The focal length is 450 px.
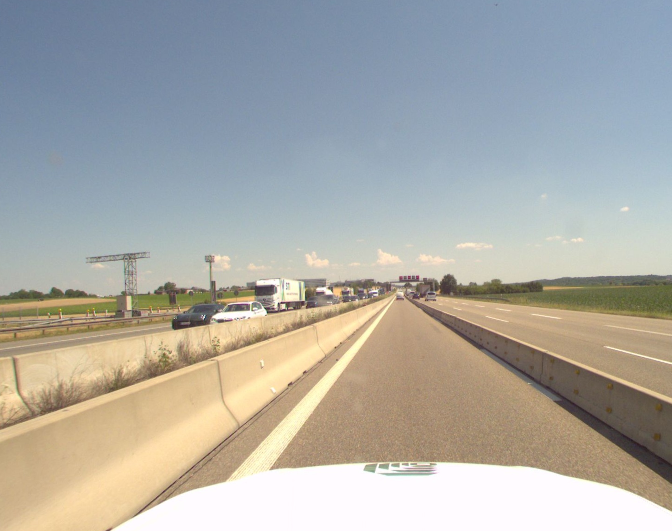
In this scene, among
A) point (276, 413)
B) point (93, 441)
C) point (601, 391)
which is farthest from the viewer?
point (276, 413)

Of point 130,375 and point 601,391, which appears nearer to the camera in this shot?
point 601,391

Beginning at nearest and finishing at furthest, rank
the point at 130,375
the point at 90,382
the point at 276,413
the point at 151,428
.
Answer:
the point at 151,428
the point at 276,413
the point at 90,382
the point at 130,375

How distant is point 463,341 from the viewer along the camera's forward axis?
45.5ft

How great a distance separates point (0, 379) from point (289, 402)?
3595mm

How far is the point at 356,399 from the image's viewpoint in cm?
645

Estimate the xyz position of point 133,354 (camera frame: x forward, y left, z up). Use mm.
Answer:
(9016, 3756, -1680)

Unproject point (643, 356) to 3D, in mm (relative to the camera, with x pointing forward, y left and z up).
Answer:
(9662, -7287, -2100)

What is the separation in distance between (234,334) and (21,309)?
46.0 metres

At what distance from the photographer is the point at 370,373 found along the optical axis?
8.63m

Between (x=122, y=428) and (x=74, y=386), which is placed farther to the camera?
(x=74, y=386)

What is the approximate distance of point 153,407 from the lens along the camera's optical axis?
3951mm

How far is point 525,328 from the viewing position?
18279mm

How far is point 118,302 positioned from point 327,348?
40287mm

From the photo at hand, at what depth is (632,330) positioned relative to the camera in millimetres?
16334

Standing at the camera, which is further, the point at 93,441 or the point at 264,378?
the point at 264,378

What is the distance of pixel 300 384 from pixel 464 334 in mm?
9990

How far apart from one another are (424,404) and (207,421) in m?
2.89

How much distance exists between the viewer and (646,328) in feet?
55.0

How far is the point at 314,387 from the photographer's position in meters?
7.46

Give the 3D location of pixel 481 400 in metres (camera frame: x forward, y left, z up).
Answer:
(6.02, -2.06, -1.88)

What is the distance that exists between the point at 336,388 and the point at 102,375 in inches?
156

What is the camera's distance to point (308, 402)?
6.43 meters
